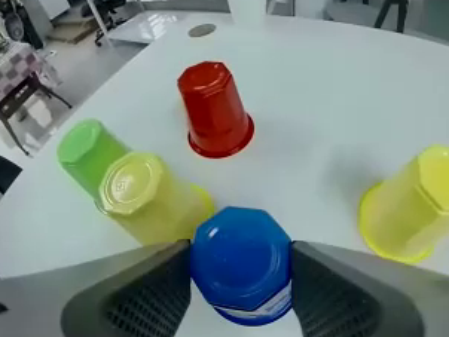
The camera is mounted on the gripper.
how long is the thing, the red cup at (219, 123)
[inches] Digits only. 3.6
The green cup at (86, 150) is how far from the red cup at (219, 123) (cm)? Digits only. 11.4
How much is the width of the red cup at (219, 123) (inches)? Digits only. 2.0
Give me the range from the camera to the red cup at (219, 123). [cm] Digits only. 20.6
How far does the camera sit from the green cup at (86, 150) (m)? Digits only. 0.153
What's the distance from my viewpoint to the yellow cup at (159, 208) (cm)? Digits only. 13.3
